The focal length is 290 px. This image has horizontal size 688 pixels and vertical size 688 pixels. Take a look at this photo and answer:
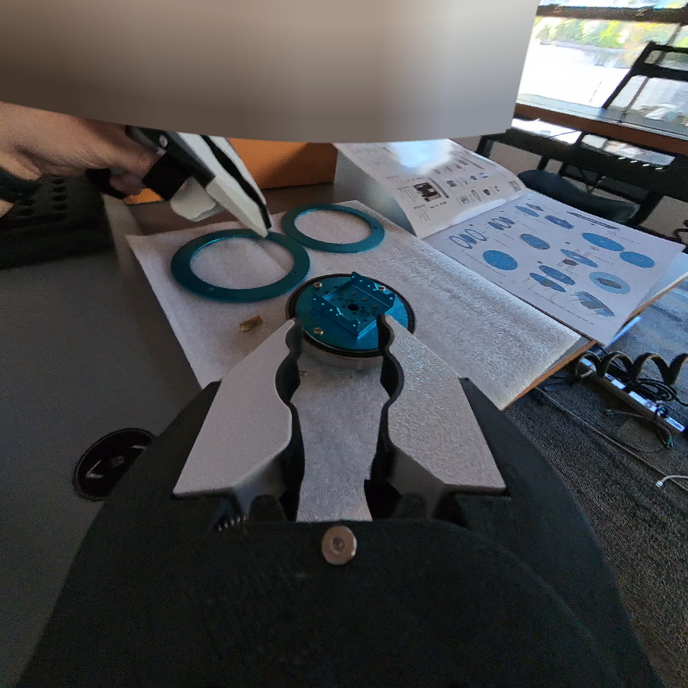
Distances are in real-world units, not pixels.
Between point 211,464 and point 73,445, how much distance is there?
0.132 meters

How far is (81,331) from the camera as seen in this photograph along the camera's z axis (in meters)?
0.194

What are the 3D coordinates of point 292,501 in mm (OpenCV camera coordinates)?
(-24, 74, 135)

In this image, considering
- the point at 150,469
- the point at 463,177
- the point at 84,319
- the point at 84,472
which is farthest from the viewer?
the point at 463,177

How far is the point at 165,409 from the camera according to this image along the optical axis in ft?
0.535

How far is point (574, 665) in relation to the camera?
38mm

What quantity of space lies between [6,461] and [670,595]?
126.7 centimetres

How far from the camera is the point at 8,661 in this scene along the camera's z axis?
0.096 meters

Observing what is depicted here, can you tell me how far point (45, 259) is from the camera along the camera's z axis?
0.238 m

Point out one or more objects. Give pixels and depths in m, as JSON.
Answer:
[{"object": "blue bracket", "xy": [350, 305], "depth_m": 0.211}, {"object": "power strip", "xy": [635, 403], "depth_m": 1.084}, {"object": "orange cardboard box", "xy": [283, 160], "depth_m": 0.388}, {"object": "open booklet", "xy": [558, 253], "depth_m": 0.355}]

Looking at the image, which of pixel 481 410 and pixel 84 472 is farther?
pixel 84 472

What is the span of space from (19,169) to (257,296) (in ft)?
0.640

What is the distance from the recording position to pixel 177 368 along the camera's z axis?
183 millimetres

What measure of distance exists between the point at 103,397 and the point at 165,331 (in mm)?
56

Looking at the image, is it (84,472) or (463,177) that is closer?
(84,472)

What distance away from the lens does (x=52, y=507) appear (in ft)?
0.416

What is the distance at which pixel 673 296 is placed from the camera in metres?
1.744

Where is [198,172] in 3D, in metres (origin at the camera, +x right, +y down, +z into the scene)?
(-0.113, -0.133, 0.225)
